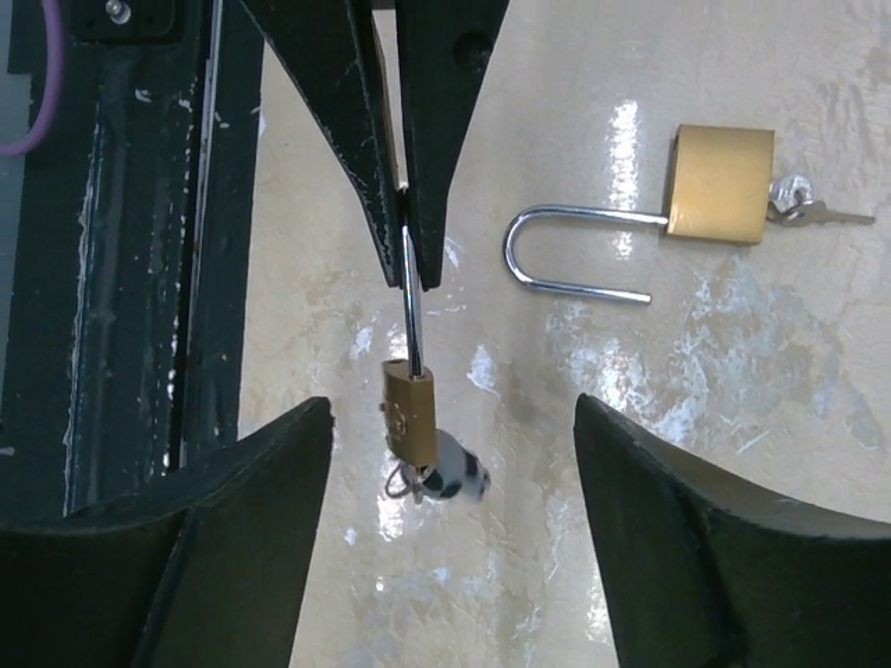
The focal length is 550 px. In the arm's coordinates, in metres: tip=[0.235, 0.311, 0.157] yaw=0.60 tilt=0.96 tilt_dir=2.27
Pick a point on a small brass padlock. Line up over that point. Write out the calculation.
Small brass padlock: at (408, 404)
Where the gripper would land: (491, 397)
Offset right in the picture ≈ -0.010 m
Offset up in the picture ≈ 0.001 m
Picture right, in the arm's axes = (cos(yaw), sin(yaw)) = (cos(0.60), sin(0.60)) = (0.825, 0.565)
Picture up, in the arm's axes = (-sin(yaw), cos(yaw)) = (-0.565, 0.825)
Move = offset right * picture right + offset up * picture up = -0.010 * (0.825, 0.565) + 0.001 * (-0.565, 0.825) = (-0.009, -0.005) m
Goal = tip + move = (0.235, 0.311) + (-0.009, -0.005) = (0.226, 0.306) m
Length of the move = sqrt((-0.009)^2 + (-0.005)^2) = 0.010 m
Lined up before moving (within 0.02 m)? 0.010 < 0.02, so yes
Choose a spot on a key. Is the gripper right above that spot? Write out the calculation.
Key: at (822, 215)
Where the gripper would land: (491, 397)
Offset right in the picture ≈ 0.164 m
Offset up in the picture ≈ 0.091 m
Picture right, in the arm's axes = (cos(yaw), sin(yaw)) = (cos(0.60), sin(0.60)) = (0.825, 0.565)
Picture up, in the arm's axes = (-sin(yaw), cos(yaw)) = (-0.565, 0.825)
Move = offset right * picture right + offset up * picture up = 0.164 * (0.825, 0.565) + 0.091 * (-0.565, 0.825) = (0.084, 0.168) m
Goal = tip + move = (0.235, 0.311) + (0.084, 0.168) = (0.319, 0.479) m
Length of the move = sqrt(0.084^2 + 0.168^2) = 0.188 m
Lined up (within 0.02 m)? 0.188 >= 0.02, so no
